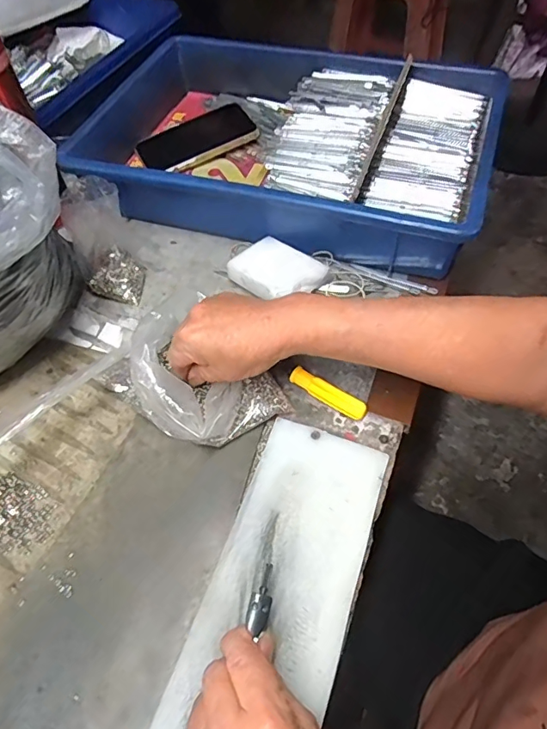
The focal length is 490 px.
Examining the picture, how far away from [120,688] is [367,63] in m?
0.66

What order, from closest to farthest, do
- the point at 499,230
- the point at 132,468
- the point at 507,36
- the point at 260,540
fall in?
the point at 260,540 < the point at 132,468 < the point at 499,230 < the point at 507,36

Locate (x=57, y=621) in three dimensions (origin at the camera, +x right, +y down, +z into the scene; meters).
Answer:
(-0.146, 0.174, 0.330)

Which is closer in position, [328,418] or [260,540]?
[260,540]

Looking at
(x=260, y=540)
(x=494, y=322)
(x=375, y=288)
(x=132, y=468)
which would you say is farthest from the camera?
(x=375, y=288)

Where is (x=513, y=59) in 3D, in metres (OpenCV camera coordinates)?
(0.865, -1.098, 1.755)

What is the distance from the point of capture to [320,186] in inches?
20.82

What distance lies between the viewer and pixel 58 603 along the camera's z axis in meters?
0.34

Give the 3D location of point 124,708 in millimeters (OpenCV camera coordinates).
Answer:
(-91, 211, 298)

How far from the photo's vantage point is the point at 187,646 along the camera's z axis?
0.31m

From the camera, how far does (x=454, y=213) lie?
1.485ft

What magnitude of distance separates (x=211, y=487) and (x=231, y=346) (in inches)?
4.36

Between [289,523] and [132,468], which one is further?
[132,468]

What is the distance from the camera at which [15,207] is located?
1.058 ft

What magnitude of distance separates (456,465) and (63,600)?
88.3 cm

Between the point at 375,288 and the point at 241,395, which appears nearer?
the point at 241,395

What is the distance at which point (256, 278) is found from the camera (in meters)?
0.46

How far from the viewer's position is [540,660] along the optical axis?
258 mm

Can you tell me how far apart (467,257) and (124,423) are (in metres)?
1.20

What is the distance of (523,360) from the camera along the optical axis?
30.6 cm

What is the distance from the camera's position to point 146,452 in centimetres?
39.5

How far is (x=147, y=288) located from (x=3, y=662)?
0.33m

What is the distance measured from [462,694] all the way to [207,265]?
423 mm
